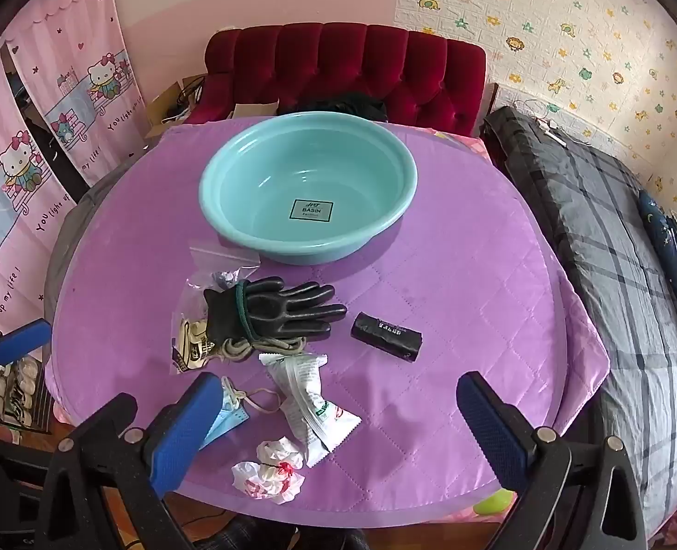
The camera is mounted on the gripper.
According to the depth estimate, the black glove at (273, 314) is 10.7 inches from the camera.
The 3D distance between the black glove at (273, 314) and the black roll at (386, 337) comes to 4.7 inches.
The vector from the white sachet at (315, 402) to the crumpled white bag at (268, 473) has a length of 3.4 inches.
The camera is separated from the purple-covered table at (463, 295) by 13.3 inches.
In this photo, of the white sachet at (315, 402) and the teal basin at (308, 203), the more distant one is the teal basin.
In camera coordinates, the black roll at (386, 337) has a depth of 11.4 inches.
